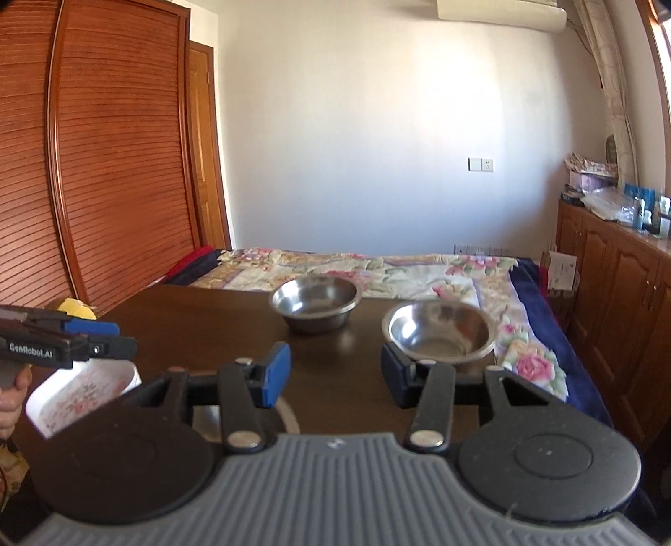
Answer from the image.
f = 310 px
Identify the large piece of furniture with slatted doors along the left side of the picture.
It is a wooden wardrobe with sliding doors.
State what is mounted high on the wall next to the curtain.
An air conditioner
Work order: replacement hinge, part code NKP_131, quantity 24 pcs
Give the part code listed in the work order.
NKP_131
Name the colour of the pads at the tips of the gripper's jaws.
Blue
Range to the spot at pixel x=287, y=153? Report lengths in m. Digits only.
2.09
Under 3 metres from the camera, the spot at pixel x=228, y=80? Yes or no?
yes
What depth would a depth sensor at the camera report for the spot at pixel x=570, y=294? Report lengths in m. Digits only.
1.43
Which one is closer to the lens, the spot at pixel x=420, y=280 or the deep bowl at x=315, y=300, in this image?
deep bowl at x=315, y=300
